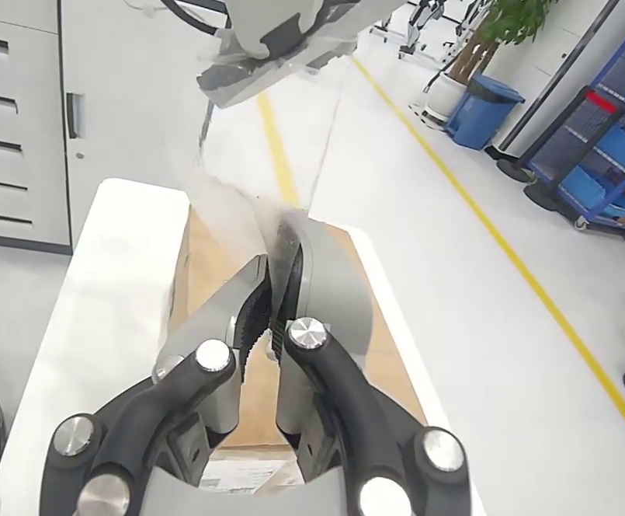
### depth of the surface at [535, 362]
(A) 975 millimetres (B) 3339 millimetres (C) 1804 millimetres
(C)

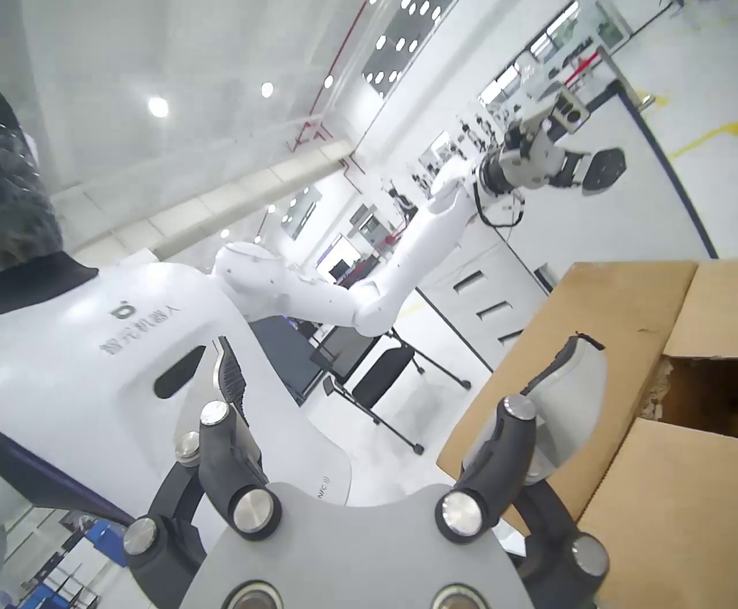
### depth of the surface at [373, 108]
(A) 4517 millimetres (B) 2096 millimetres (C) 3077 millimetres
(A)

